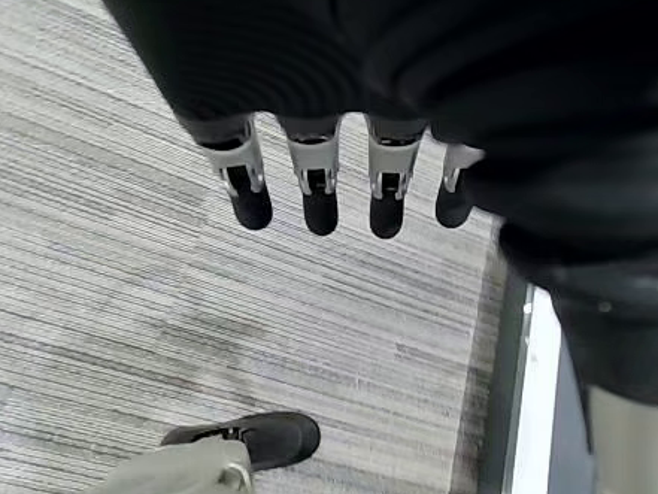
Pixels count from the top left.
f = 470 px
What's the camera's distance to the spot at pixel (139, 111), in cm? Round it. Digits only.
69
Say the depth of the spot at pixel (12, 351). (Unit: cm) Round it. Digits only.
56
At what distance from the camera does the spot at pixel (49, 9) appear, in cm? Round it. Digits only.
71
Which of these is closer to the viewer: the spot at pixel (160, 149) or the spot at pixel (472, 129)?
spot at pixel (472, 129)
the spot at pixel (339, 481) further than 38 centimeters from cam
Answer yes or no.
yes
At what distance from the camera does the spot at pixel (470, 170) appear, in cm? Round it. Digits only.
7
